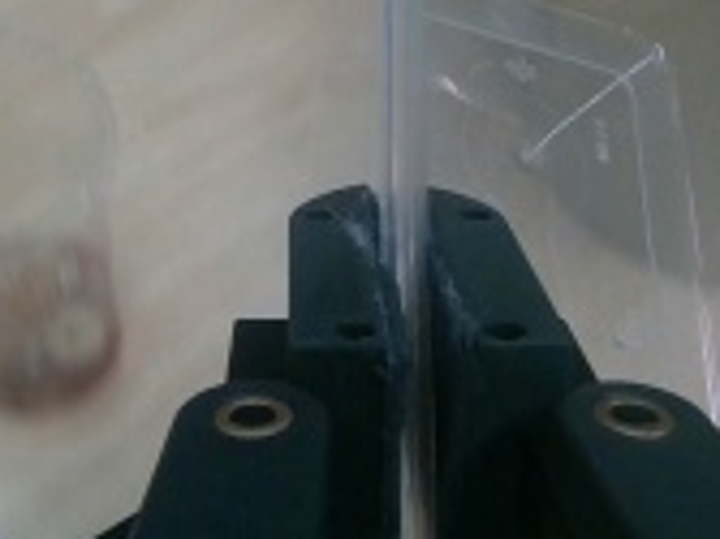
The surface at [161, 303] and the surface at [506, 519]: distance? Roughly 22.3cm.
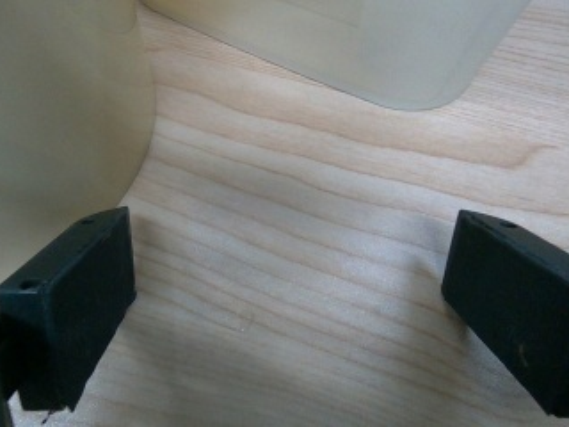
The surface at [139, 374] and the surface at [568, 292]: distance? Roughly 9.2cm.
